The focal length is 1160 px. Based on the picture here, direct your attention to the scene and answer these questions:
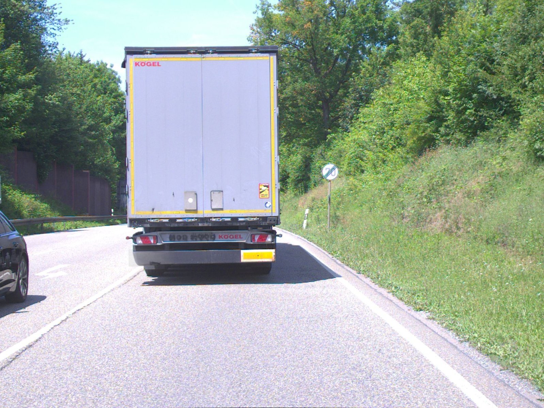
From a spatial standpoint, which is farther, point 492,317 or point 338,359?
point 492,317

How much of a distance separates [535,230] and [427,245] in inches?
215

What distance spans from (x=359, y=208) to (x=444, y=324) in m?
31.6

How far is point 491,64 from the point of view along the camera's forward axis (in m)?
31.6

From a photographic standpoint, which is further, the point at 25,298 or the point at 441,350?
the point at 25,298

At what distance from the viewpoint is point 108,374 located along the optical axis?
9497 mm

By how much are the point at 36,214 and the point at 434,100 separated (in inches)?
1336

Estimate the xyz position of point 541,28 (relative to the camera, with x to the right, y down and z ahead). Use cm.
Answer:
(701, -454, 3032)

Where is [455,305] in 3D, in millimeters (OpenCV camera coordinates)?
(2330, 1276, 14799)

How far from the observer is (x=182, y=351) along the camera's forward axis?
35.9 feet

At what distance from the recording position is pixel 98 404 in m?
8.26

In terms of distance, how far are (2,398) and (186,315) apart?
5.88 m

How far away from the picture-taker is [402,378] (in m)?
9.34

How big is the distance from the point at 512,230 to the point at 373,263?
2995 mm

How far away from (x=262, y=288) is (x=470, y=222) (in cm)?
907

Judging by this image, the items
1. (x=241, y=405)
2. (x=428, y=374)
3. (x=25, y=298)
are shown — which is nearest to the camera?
(x=241, y=405)

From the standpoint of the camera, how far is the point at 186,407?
26.2 feet

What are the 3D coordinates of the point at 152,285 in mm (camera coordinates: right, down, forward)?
(-1963, 1337, 19192)

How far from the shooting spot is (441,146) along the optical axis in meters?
41.0

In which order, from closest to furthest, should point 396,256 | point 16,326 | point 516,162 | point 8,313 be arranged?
point 16,326 → point 8,313 → point 396,256 → point 516,162

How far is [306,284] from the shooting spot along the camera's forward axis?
19.3m

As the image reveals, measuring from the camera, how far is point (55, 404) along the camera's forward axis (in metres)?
8.29
